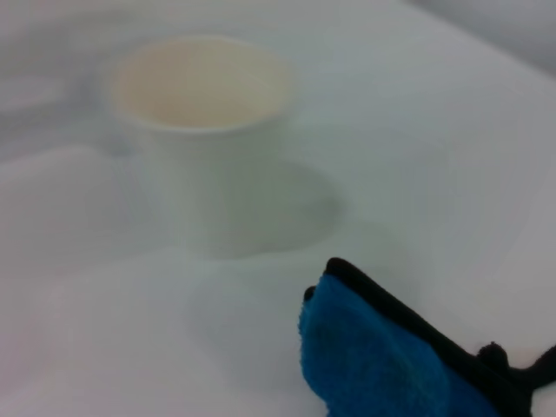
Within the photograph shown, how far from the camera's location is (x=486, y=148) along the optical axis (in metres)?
0.32

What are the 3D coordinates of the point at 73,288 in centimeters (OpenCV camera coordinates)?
(-9.6, 3.6, 24.1)

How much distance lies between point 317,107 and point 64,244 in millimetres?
176

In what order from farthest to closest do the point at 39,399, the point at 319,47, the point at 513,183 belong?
1. the point at 319,47
2. the point at 513,183
3. the point at 39,399

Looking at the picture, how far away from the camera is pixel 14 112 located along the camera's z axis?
33.6cm

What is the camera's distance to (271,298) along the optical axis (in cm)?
23.7

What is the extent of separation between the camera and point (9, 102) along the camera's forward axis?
1.126ft

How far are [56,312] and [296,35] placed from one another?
0.917 feet

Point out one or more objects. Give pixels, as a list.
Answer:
- blue rag (383,365)
- white paper cup (201,138)

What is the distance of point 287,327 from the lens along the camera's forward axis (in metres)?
0.23

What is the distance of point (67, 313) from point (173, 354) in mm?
53

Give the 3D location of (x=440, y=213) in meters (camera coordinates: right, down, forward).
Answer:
(0.082, 0.002, 0.276)

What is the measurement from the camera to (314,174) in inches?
11.71

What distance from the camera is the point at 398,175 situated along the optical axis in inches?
11.68

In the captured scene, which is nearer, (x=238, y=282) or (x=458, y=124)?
(x=238, y=282)

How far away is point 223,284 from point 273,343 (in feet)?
0.13

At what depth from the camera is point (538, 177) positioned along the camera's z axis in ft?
0.97

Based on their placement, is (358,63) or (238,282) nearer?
(238,282)
